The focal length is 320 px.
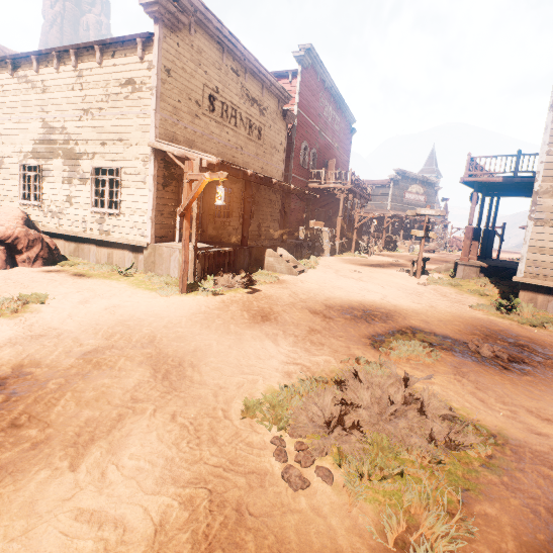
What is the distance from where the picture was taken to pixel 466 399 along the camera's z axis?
171 inches

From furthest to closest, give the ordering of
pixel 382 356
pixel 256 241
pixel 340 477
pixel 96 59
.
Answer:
pixel 256 241 > pixel 96 59 > pixel 382 356 > pixel 340 477

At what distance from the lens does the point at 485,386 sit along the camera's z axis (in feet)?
15.7

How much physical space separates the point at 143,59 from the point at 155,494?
11.3 meters

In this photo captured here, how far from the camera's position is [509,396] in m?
4.54

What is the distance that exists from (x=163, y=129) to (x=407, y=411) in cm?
1029

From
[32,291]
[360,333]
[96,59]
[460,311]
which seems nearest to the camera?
[360,333]

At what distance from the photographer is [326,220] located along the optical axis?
29008 mm

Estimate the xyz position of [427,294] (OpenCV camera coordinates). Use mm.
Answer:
(5336, 615, 11306)

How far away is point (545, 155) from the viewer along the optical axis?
9467 millimetres

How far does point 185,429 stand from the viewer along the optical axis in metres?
3.35

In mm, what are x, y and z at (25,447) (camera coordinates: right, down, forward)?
(-2186, 1483, 2980)

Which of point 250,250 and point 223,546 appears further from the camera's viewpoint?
point 250,250

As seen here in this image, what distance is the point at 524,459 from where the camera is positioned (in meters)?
3.21

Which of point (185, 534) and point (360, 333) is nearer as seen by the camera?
point (185, 534)

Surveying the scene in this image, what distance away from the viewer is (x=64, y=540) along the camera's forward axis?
2173 millimetres

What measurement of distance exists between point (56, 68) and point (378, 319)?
13418 mm

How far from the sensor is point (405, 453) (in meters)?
3.11

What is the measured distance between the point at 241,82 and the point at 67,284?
1060 cm

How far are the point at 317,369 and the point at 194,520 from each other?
9.28 ft

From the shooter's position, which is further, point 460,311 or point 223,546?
point 460,311

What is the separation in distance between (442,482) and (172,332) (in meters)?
4.59

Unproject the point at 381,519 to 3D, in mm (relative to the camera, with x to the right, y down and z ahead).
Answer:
(783, 1786, 2464)
